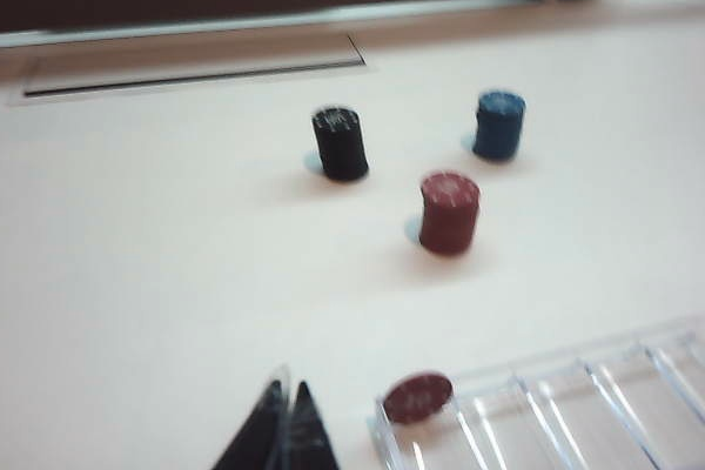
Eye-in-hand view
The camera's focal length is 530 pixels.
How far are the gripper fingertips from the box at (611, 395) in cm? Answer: 27.5 centimetres
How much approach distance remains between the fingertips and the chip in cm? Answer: 12.4 centimetres
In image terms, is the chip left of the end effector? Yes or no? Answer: no
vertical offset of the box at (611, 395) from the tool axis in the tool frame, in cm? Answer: down 16.9 centimetres
